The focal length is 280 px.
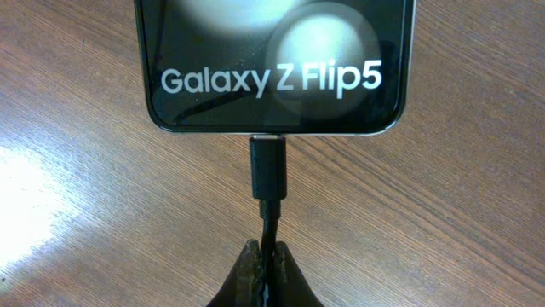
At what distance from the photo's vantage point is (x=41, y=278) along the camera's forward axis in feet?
0.95

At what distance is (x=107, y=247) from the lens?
29.0 cm

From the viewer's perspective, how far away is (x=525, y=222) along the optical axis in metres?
0.28

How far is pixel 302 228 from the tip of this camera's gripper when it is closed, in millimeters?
198

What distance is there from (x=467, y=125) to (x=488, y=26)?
0.373 feet

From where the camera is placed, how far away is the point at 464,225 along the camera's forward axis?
0.919ft

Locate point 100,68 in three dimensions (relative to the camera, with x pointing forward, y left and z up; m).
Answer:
(0.309, 0.191, 0.095)

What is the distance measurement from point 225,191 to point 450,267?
0.24 metres

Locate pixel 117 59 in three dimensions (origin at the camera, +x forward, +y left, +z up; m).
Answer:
(0.309, 0.172, 0.105)

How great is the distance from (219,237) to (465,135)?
0.28 m

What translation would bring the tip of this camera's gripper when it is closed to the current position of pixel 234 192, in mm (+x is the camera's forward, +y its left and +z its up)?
(196, 37, -7)

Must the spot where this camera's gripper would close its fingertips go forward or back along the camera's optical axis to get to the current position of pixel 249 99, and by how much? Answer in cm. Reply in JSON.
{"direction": "back", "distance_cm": 2.1}

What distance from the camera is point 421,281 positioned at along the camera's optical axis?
27.6 cm

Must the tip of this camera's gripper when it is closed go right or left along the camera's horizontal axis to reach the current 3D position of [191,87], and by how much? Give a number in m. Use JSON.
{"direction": "left", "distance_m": 0.021}

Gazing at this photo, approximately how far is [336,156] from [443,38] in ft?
0.58

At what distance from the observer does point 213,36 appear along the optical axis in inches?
2.81

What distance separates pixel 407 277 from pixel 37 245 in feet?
1.28

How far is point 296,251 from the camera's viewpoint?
11.16 inches

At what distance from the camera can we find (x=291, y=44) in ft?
0.23

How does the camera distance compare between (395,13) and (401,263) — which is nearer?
(395,13)

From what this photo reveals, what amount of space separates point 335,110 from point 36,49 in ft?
1.28

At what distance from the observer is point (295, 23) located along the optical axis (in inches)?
2.67

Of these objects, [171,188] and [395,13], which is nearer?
[395,13]

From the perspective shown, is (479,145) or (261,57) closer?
(261,57)

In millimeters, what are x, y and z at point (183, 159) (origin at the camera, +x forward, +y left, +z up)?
(296, 93, -7)
